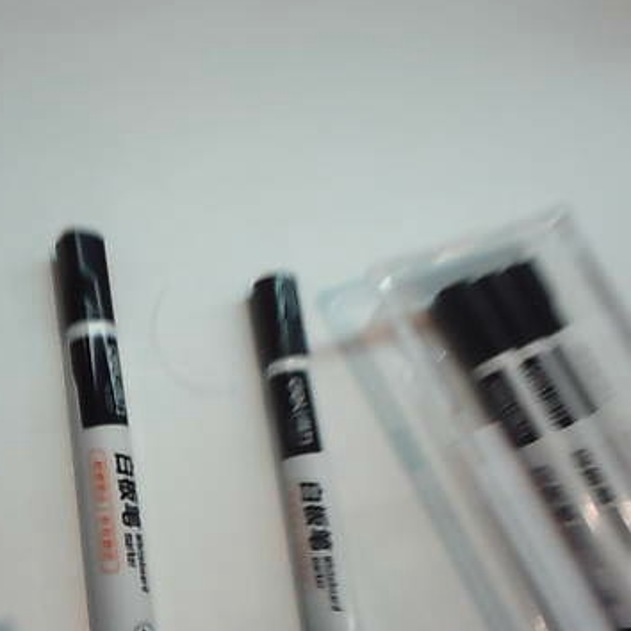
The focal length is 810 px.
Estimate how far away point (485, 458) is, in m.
0.282
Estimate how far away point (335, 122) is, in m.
0.330
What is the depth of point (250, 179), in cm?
30.1
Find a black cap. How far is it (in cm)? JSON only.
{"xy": [278, 323], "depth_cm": 26.5}
